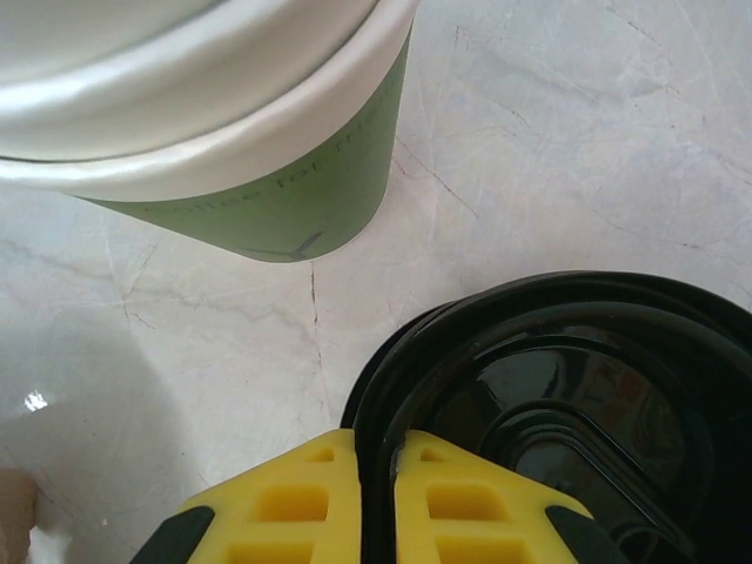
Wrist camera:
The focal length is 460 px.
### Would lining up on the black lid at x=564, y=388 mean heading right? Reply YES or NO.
YES

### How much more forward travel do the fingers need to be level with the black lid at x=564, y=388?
~2.1 centimetres

